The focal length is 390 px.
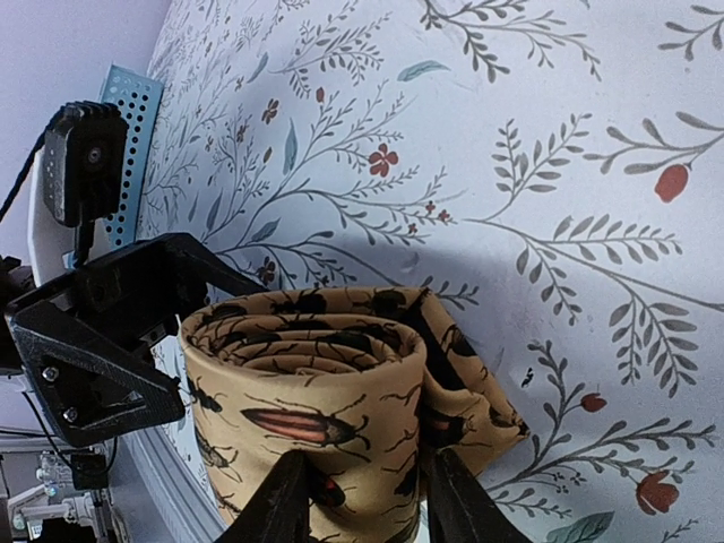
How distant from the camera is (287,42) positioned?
0.687 feet

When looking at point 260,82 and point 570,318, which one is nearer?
point 570,318

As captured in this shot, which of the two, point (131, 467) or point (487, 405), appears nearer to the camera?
point (487, 405)

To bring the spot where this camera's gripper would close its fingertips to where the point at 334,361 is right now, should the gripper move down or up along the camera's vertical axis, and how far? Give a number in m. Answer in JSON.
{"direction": "up", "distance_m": 0.027}

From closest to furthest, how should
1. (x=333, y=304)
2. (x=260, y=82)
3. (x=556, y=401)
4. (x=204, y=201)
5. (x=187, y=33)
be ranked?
(x=556, y=401), (x=333, y=304), (x=260, y=82), (x=204, y=201), (x=187, y=33)

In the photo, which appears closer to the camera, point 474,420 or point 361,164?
point 474,420

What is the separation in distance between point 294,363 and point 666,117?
124 mm

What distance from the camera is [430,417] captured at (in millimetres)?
101

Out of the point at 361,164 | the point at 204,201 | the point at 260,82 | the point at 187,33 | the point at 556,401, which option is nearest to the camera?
the point at 556,401

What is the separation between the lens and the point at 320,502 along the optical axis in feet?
0.29

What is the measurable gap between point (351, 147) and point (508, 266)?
0.09 metres

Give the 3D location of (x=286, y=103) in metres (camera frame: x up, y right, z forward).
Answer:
(0.092, -0.043, 0.199)

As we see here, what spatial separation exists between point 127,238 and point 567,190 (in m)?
0.49

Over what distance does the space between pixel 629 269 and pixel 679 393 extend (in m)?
0.03

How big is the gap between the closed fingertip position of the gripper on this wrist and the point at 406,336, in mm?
37

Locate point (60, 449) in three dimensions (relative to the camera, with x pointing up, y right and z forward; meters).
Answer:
(-0.395, -0.663, 0.598)

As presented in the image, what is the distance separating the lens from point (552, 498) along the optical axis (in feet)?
0.29

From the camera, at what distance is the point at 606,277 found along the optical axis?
86 millimetres

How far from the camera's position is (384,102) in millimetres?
147

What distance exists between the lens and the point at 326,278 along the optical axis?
0.16m

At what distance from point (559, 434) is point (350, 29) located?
0.19m

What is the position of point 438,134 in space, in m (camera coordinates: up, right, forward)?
(0.047, 0.026, 0.128)

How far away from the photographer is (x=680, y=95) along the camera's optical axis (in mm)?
71

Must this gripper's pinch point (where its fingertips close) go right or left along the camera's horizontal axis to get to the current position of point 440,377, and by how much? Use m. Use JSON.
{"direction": "right", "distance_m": 0.022}

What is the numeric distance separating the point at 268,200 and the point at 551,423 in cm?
17.0

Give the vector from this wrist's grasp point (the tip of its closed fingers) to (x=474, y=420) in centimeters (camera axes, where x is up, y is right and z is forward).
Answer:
(1.0, 2.9, 0.5)

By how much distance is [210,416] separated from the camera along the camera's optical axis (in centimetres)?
9.3
